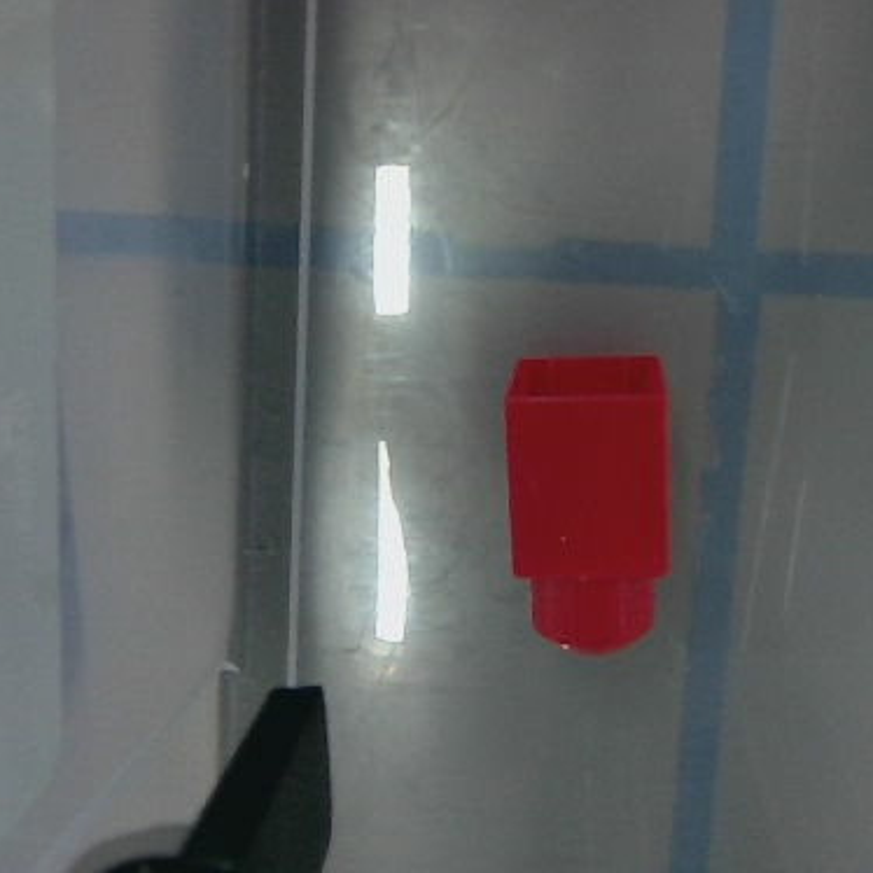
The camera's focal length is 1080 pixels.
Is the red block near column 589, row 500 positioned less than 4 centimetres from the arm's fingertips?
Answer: No.
